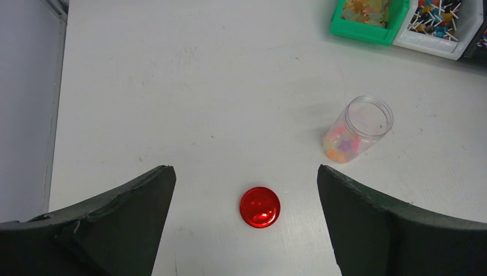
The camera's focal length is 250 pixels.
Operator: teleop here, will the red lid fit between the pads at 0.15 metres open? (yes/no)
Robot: Yes
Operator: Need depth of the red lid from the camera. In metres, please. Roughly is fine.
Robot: 0.40 metres
